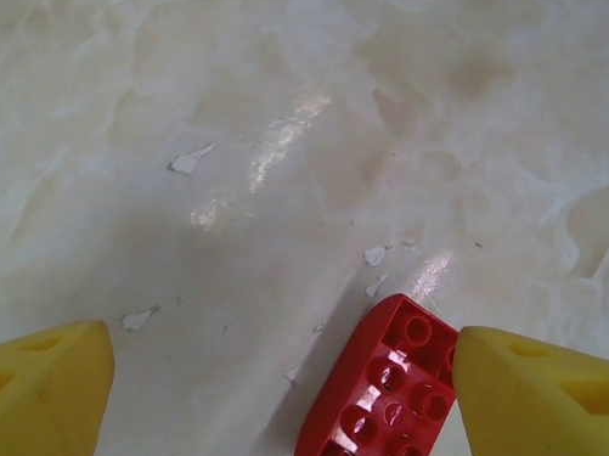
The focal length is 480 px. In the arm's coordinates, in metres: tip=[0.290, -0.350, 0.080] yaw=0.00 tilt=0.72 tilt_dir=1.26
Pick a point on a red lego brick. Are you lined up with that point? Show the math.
Red lego brick: at (383, 401)
Where the gripper would land if lowered vertically: (232, 323)
Offset right in the image ≈ 0.043 m
Offset up in the image ≈ -0.022 m
Image right, in the arm's axes = (cos(yaw), sin(yaw)) = (cos(0.00), sin(0.00)) = (1.000, 0.000)
Image up, in the arm's axes = (-sin(yaw), cos(yaw)) = (0.000, 1.000)
Move = offset right × image right + offset up × image up = 0.043 × (1.000, 0.000) + (-0.022) × (0.000, 1.000) = (0.043, -0.022) m
New position = tip + move = (0.290, -0.350) + (0.043, -0.022) = (0.333, -0.372) m
Distance to move = √(0.043² + (-0.022)²) = 0.048 m
Lined up (within 0.02 m)? 0.048 ≥ 0.02, so no
